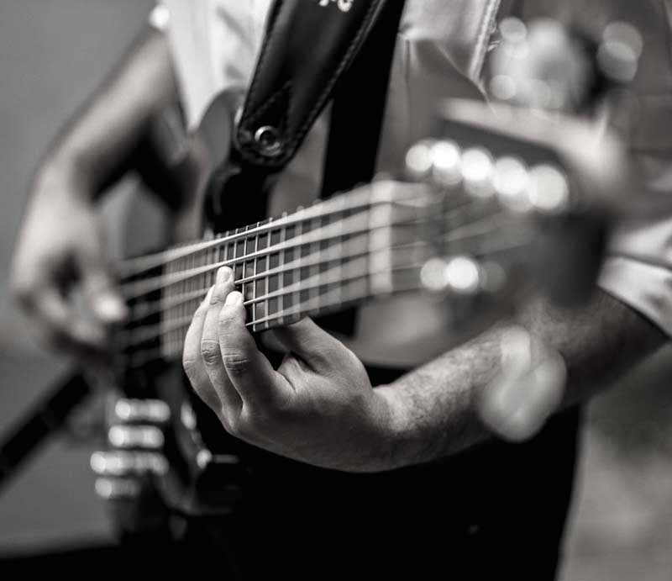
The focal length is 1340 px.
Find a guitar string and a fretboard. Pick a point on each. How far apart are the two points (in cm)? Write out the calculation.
Guitar string: pixel (318, 298), depth ≈ 73.3 cm
Fretboard: pixel (282, 268), depth ≈ 75.7 cm
Offset across the image ≈ 2.6 cm
Depth offset = 75.7 - 73.3 = 2.4 cm
Total distance = √(offset across the image² + depth offset²) = √(2.6² + 2.4²) = 3.5 cm
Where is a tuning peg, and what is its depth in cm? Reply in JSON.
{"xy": [620, 52], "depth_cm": 67.1}
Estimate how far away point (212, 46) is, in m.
1.06
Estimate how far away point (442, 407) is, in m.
0.87
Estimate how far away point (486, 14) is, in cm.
83.9
